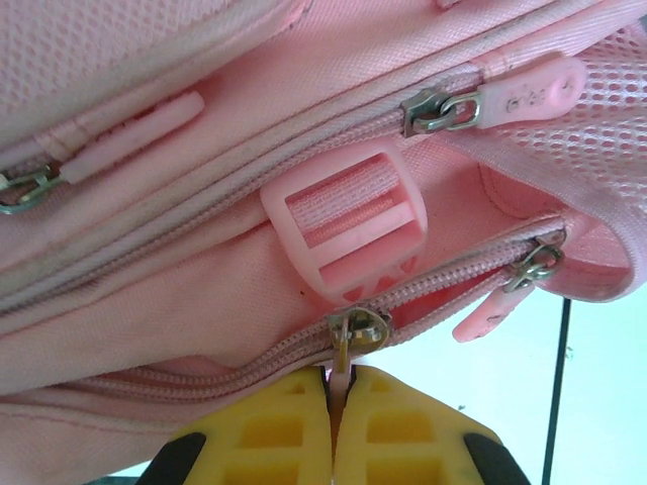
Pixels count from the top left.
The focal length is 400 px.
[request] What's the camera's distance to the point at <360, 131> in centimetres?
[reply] ~8.0 cm
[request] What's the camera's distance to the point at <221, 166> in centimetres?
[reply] ~7.3 cm
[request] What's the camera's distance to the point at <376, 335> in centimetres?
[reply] ~8.4 cm
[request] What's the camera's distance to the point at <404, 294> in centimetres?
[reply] ~8.4 cm
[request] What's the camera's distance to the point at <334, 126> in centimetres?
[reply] ~7.7 cm
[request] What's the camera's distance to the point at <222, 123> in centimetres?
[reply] ~7.2 cm
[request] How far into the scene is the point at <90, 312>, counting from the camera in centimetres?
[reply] ~7.8 cm
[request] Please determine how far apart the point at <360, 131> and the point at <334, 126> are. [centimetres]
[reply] ~0.6 cm
